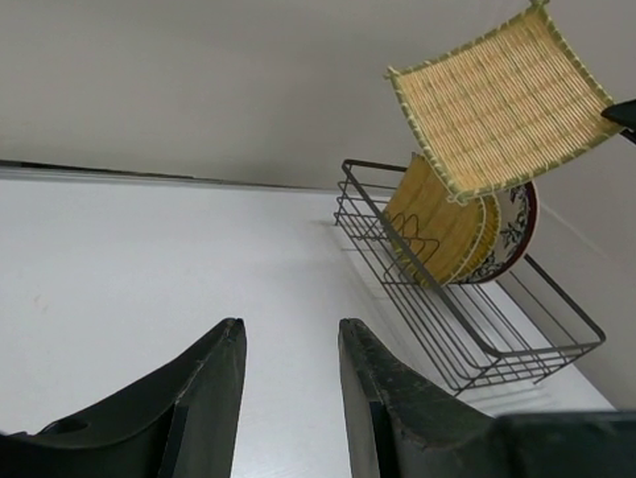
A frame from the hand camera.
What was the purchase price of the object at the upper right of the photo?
Its purchase price cannot be determined from the photo.
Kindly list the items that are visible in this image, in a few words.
Woven mats, patterned dish, wire rack, black gripper fingers.
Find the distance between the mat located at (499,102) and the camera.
Depth: 61 cm.
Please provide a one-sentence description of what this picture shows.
A woven square is held above a dark wire rack containing more woven pieces and a patterned dish, on a white surface with black gripper fingers in the foreground.
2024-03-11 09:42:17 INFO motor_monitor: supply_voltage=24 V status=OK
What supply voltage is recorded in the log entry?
The recorded supply voltage is 24 V.
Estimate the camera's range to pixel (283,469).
47 cm, roughly.
